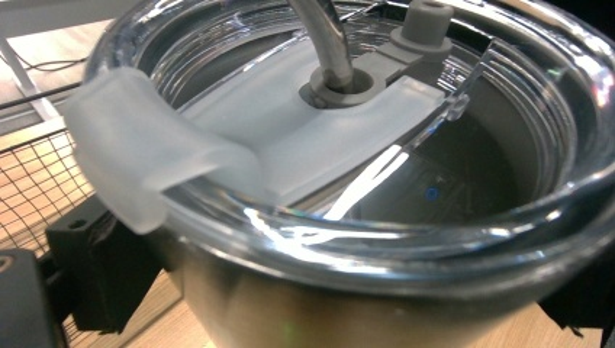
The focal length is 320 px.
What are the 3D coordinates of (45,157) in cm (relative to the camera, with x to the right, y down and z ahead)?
(-30.5, -2.0, 36.3)

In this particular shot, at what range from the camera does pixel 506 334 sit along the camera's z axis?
253mm

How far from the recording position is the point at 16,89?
1433 mm

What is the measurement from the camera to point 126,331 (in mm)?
236

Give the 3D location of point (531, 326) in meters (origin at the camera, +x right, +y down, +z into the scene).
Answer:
(0.186, 0.127, 0.259)

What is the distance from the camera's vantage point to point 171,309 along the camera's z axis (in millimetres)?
250

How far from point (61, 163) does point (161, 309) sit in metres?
0.226

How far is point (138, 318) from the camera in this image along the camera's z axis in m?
0.243

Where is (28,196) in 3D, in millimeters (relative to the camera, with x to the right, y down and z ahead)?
(-288, 23, 322)

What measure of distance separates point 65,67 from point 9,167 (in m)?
1.775

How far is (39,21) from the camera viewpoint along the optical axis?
1.350m

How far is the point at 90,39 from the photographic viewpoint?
196.1 centimetres

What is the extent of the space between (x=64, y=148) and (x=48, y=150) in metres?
0.018

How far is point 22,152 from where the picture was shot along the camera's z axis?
0.365 metres

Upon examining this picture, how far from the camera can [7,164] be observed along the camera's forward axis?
0.350 meters
